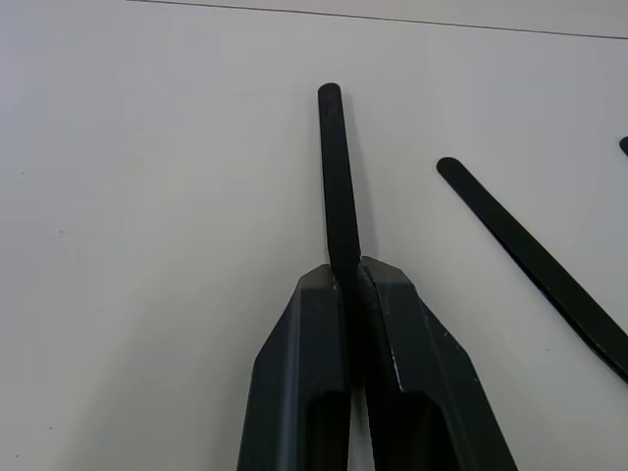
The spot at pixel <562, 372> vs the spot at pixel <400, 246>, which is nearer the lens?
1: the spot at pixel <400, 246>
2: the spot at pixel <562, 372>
2

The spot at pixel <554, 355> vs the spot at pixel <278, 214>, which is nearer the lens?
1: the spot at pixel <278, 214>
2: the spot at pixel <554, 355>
2

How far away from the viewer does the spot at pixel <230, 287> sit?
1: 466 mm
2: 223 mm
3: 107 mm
3

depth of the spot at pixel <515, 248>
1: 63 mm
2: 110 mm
2

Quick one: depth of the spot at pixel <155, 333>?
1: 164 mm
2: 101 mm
2

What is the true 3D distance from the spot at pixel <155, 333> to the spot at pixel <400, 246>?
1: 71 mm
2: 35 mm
1

